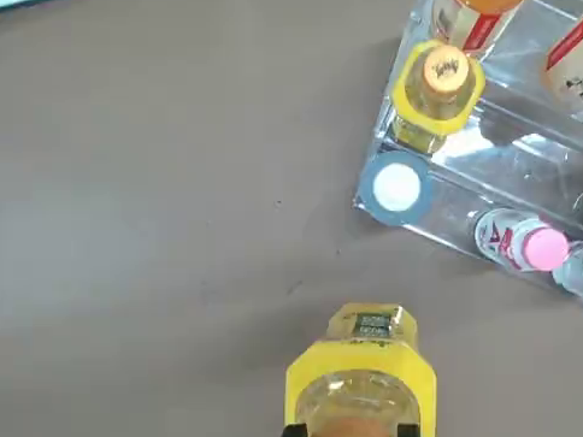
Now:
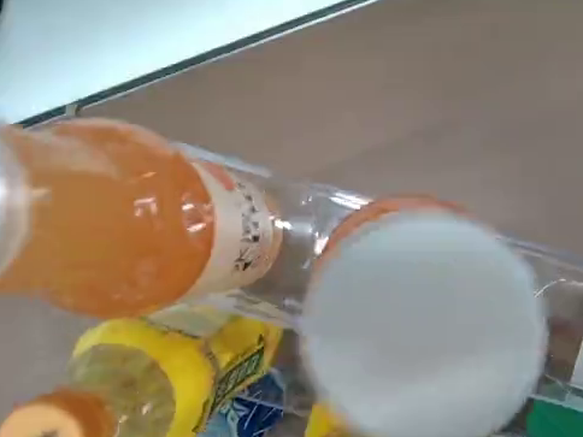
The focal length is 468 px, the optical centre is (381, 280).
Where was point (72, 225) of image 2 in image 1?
out of view
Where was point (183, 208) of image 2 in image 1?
out of view
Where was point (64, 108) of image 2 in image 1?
out of view
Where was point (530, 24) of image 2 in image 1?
out of view
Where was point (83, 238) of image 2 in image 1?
out of view
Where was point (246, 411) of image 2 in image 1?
hidden
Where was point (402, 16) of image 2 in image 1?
out of view
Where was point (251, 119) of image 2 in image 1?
out of view
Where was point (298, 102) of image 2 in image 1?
out of view
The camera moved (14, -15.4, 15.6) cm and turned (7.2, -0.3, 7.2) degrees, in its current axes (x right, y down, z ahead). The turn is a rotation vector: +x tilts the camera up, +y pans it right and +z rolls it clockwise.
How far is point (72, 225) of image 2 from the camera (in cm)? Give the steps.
Match in image 1: out of view, so can't triangulate
Depth by eye ≈ 10.6 cm
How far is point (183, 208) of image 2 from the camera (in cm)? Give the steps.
Match in image 1: out of view, so can't triangulate
Depth by eye ≈ 14.6 cm
